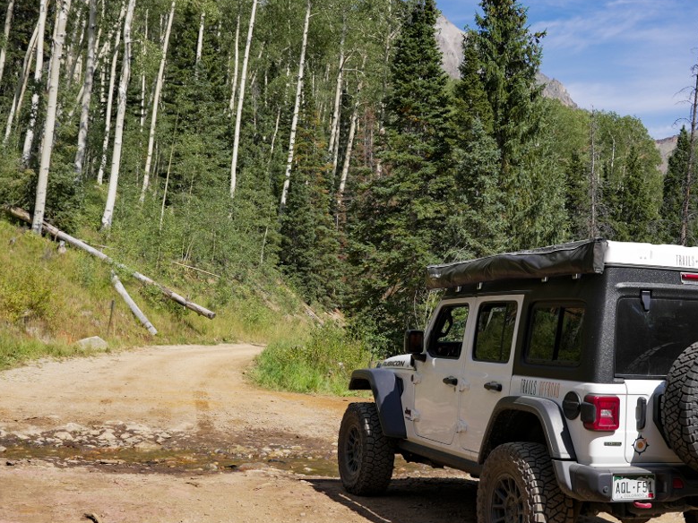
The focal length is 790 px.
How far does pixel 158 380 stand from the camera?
644 inches

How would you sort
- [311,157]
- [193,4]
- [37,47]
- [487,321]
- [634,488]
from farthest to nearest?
[311,157], [37,47], [193,4], [487,321], [634,488]

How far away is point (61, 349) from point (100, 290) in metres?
5.38

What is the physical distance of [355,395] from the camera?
17847mm

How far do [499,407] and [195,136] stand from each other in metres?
37.1

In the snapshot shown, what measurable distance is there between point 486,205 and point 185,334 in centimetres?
1209

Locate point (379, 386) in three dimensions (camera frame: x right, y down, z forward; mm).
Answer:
(313, 1267, 7927)

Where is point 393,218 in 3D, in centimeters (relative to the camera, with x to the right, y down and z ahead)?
(136, -127, 2361)

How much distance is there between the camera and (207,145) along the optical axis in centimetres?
4235

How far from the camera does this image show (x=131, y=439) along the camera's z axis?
10.8m

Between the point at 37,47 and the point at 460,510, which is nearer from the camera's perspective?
the point at 460,510

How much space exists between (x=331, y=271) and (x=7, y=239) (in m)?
24.9

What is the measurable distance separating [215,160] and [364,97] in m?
14.4

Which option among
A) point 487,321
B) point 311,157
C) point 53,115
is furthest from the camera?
point 311,157

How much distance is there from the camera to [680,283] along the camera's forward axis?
552 cm

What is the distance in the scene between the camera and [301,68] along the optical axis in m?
43.3

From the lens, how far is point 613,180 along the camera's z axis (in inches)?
3009

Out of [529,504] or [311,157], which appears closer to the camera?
[529,504]

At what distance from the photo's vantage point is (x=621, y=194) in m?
69.6

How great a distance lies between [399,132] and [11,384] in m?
17.7

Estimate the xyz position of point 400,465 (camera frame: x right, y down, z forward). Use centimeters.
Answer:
(68, 270, 1030)

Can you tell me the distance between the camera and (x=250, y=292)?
3650 cm

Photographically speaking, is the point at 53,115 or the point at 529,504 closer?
the point at 529,504
